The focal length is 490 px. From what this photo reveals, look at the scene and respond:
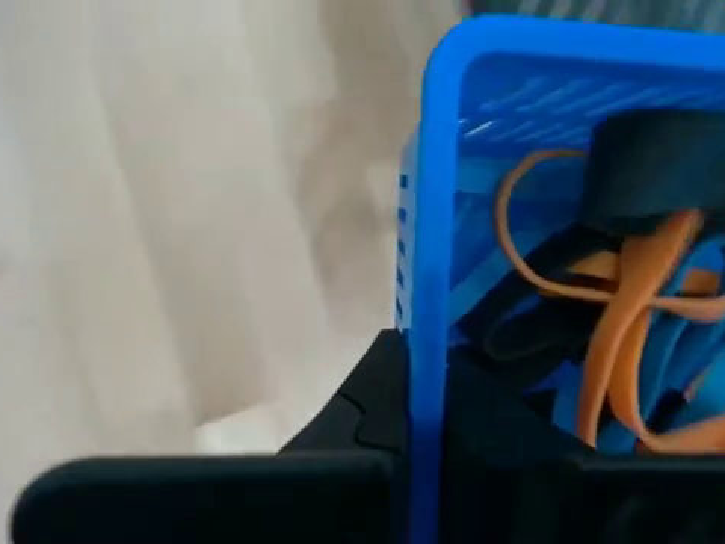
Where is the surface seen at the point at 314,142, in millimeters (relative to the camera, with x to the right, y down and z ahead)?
(-30, -81, 307)

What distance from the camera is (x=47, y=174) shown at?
273 millimetres

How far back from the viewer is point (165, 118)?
11.36 inches

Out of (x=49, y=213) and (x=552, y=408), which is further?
(x=49, y=213)

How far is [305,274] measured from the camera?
30.3cm

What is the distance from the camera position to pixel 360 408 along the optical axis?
0.07m

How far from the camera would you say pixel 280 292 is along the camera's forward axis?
29.9cm

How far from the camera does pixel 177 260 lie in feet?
0.94

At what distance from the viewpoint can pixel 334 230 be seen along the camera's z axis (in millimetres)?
308

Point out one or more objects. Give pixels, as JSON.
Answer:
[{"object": "blue bin", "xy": [592, 197]}]

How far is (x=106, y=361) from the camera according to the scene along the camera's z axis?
276 millimetres

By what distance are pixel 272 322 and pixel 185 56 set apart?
0.550 ft

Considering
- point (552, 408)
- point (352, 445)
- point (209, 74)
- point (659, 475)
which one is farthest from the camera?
point (209, 74)

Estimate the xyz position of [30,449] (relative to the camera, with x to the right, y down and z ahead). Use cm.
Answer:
(-18.1, 9.7, 26.6)

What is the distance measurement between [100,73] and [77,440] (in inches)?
8.22

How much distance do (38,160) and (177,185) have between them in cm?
7.5

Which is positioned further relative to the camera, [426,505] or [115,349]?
[115,349]

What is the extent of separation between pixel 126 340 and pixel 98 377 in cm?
2.4
